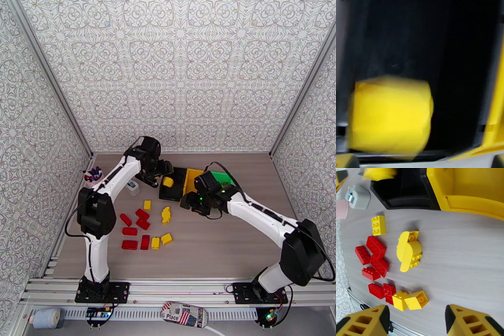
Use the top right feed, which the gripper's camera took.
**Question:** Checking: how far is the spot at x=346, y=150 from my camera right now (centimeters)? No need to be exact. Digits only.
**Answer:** 15

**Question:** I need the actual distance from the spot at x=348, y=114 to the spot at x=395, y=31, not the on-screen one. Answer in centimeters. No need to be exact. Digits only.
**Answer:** 10

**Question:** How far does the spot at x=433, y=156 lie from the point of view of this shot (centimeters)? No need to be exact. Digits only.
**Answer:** 22

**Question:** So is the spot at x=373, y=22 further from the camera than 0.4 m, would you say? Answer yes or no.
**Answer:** no

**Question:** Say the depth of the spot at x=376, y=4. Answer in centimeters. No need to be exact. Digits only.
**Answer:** 21

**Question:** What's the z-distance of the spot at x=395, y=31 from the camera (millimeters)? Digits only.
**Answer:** 224

